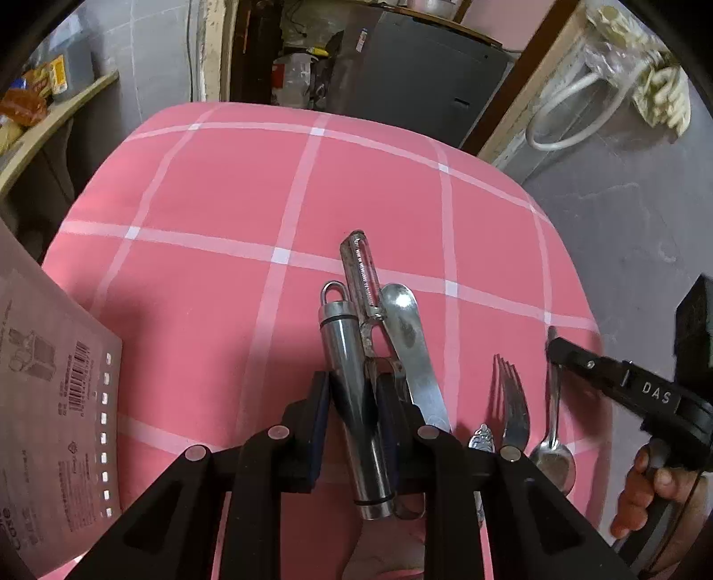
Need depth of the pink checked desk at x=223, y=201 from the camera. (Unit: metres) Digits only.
0.144
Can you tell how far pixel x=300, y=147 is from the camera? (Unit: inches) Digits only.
6.5
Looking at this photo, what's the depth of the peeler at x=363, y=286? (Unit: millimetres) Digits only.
137
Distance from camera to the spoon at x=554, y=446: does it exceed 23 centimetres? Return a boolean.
False
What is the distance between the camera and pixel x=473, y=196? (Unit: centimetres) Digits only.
19.0
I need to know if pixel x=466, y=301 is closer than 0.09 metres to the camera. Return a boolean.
False
